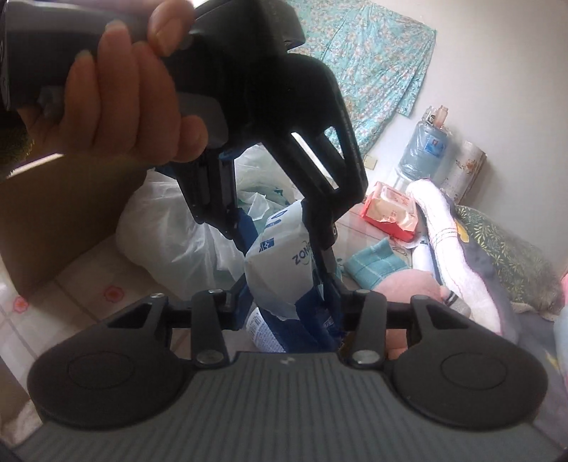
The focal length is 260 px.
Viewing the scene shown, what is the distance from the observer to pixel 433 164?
1.51m

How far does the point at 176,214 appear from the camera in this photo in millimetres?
258

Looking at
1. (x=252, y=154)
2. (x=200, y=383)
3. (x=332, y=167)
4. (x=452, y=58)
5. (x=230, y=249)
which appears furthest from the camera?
(x=452, y=58)

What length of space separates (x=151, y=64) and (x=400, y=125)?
6.254 ft

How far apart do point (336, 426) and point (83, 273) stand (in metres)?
0.29

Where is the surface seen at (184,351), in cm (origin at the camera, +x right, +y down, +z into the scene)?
(-8.8, 11.4, 19.4)

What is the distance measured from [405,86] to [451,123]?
16.27 inches

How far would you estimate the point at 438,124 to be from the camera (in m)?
1.42

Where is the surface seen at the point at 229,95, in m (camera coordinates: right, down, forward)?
(-0.031, -0.064, 0.127)

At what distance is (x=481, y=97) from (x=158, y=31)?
2045mm

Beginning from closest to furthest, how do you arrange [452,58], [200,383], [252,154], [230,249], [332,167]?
1. [200,383]
2. [332,167]
3. [230,249]
4. [252,154]
5. [452,58]

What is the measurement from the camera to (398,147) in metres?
1.75

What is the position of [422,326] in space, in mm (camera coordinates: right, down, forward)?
(40, 32, 66)

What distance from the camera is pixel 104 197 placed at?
0.25m

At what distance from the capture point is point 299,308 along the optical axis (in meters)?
0.13

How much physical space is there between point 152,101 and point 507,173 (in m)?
2.16

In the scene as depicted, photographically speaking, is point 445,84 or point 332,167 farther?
point 445,84

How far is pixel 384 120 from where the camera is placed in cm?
170.7

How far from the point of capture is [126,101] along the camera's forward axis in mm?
74

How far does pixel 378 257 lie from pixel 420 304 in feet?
0.95

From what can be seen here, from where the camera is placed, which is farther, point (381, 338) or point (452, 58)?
point (452, 58)

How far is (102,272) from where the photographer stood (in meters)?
0.23
